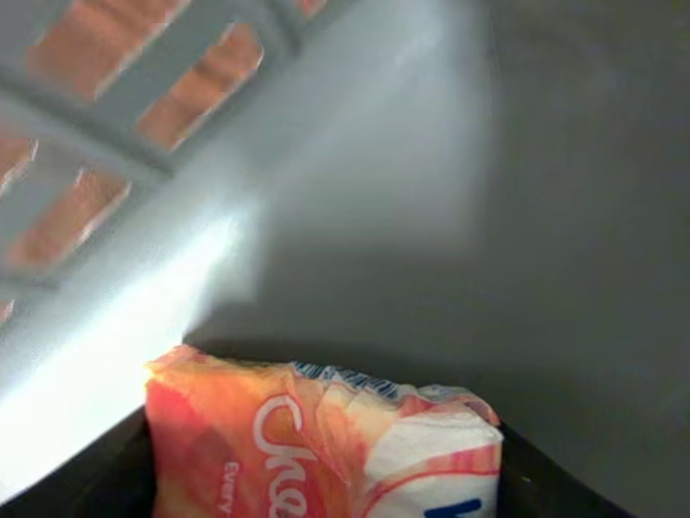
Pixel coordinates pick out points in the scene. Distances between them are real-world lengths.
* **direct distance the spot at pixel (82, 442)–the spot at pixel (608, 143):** 13.0 cm
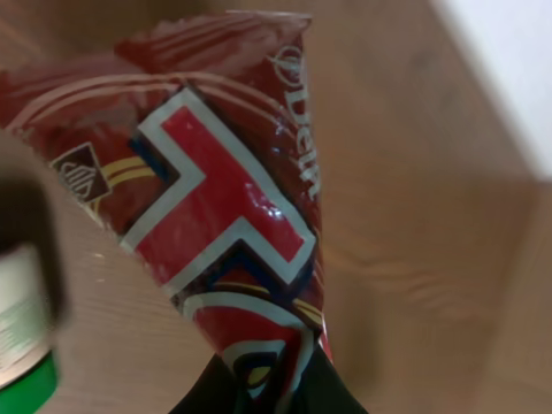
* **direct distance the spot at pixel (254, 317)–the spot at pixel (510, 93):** 64.5 cm
